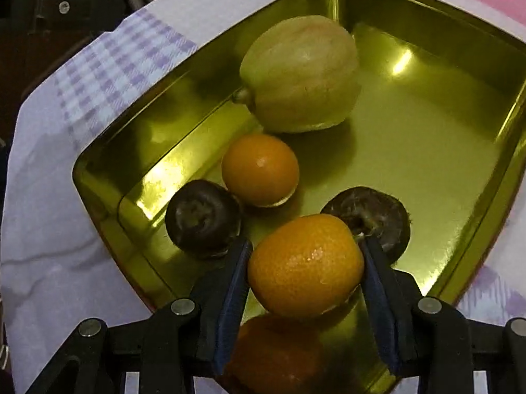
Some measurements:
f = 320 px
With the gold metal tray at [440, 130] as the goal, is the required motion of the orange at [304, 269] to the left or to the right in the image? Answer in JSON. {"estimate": "right"}
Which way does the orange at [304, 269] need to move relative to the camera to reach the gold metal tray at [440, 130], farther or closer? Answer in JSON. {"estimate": "farther"}
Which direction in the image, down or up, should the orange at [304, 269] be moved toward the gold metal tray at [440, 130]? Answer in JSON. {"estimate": "up"}
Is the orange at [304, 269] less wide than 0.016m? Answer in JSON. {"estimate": false}
